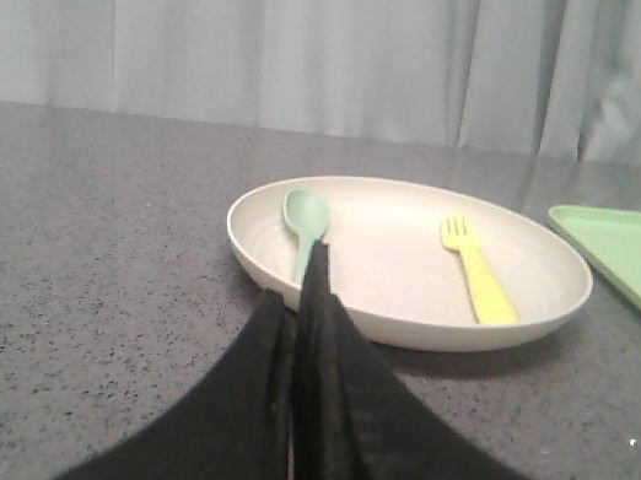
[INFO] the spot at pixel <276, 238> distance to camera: 16.2 inches
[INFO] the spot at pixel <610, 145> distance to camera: 31.5 inches
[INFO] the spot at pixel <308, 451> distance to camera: 3.6 inches
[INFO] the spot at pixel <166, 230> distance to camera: 16.7 inches
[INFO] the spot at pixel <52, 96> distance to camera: 28.6 inches
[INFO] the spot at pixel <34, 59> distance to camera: 27.9 inches
